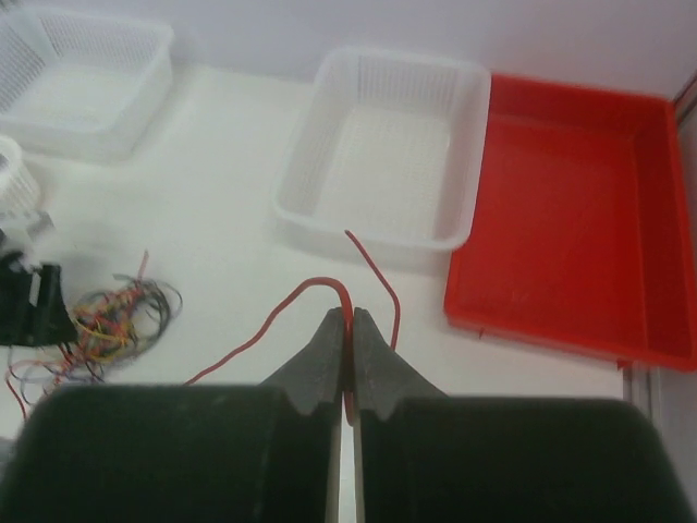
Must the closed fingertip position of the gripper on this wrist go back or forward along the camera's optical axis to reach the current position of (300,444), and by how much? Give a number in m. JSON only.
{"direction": "back", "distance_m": 0.103}

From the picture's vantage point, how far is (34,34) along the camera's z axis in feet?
2.698

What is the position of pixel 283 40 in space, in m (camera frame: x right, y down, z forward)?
(-0.117, -0.400, 0.745)

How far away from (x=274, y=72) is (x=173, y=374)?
580 mm

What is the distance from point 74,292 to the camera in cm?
62.1

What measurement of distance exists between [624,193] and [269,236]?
1.862 feet

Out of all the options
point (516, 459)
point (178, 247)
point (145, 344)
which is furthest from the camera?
point (178, 247)

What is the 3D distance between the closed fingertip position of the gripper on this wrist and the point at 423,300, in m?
0.464

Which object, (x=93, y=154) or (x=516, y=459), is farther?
(x=93, y=154)

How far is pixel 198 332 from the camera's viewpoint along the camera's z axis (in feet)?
1.922

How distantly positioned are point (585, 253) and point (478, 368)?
0.818ft

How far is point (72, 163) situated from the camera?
0.739m

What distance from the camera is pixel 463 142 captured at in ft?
2.171

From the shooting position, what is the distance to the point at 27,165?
0.742 m

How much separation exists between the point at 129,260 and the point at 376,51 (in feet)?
1.704

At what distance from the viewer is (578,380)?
0.544 meters

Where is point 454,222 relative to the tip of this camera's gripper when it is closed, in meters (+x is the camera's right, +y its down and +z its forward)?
(0.141, -0.077, 0.418)

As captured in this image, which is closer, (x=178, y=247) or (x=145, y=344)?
(x=145, y=344)

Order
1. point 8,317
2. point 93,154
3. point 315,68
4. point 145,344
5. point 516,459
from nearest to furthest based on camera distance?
point 516,459 → point 8,317 → point 145,344 → point 93,154 → point 315,68

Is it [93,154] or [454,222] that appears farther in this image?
[93,154]

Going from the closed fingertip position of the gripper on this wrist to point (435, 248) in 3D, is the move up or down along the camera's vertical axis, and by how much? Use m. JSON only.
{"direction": "up", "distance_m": 0.040}

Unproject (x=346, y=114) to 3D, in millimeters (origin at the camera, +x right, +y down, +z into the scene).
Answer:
(-5, -272, 757)

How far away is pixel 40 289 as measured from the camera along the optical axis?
0.488 meters

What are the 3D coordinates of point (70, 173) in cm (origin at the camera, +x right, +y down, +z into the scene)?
(-48.4, -16.2, 72.8)

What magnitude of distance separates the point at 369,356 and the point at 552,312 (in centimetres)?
56.4

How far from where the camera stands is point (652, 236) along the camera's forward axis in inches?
23.67

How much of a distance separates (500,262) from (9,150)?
0.768 metres
